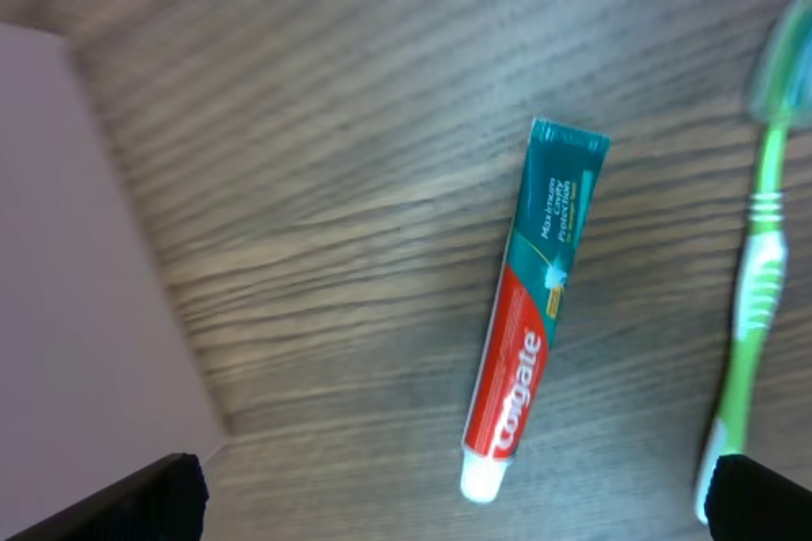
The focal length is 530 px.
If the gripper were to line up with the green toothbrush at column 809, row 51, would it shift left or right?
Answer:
Right.
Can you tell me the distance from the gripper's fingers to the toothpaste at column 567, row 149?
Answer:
0.122 meters.
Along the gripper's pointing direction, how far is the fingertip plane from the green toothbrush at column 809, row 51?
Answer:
0.092 meters.
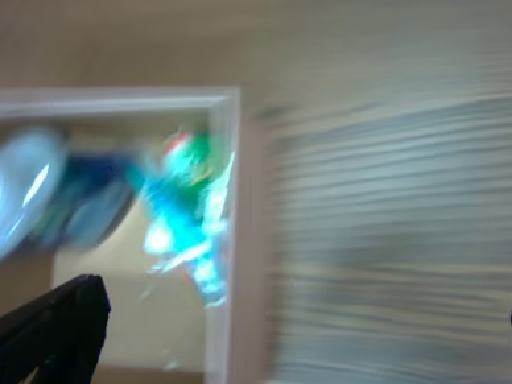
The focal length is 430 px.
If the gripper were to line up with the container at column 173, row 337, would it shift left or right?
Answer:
Left.
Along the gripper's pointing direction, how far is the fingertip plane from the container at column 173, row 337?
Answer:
0.161 meters.
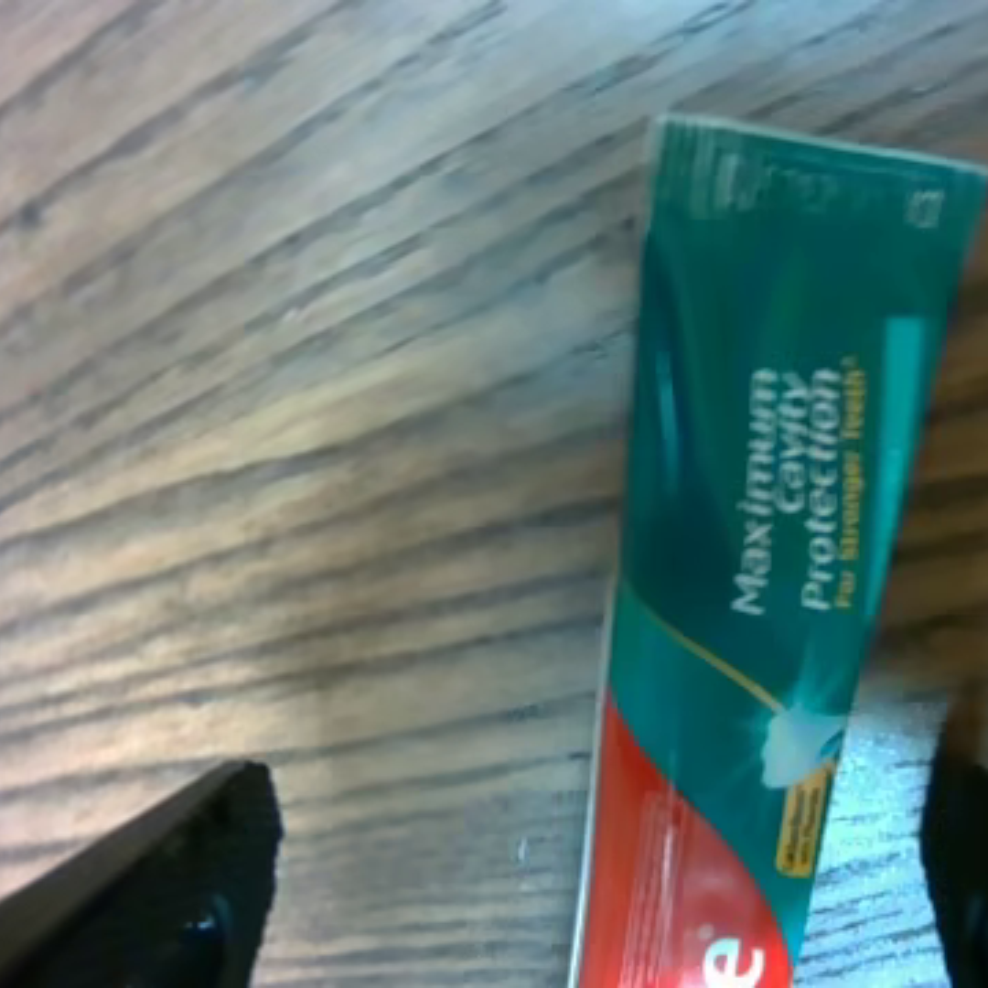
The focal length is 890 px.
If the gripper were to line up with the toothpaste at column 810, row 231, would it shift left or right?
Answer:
Right.
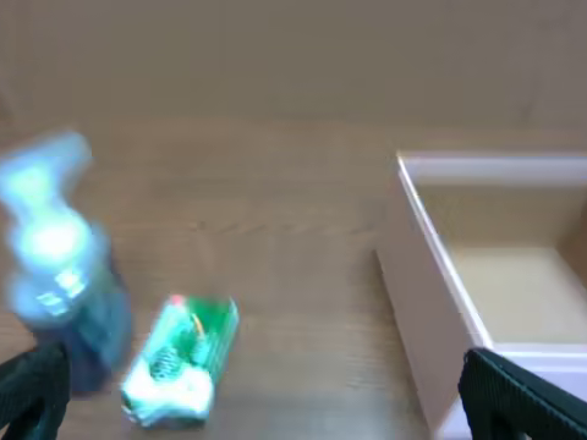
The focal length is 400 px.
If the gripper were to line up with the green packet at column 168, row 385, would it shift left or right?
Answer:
Left.
